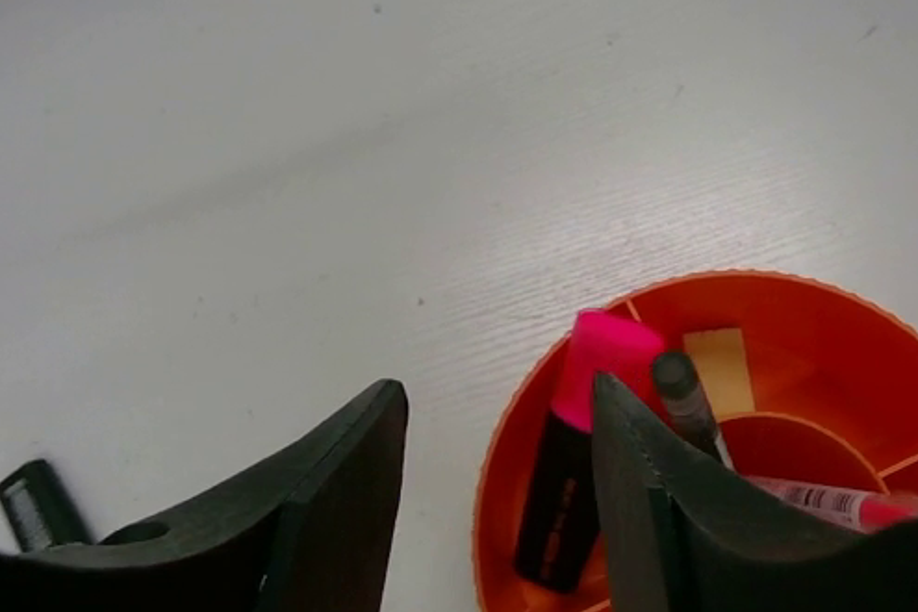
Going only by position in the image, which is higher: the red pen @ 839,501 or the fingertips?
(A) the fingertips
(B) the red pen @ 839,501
(A) the fingertips
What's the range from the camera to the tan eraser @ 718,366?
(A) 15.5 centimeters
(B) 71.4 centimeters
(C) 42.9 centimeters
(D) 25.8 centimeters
(D) 25.8 centimeters
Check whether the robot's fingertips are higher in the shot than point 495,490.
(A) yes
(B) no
(A) yes
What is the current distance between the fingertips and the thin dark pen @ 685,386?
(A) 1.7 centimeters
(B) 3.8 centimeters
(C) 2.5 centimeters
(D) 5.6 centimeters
(B) 3.8 centimeters
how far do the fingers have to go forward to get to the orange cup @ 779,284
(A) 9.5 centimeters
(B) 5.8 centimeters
(B) 5.8 centimeters
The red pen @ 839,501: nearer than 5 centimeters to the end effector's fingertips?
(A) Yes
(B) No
(B) No
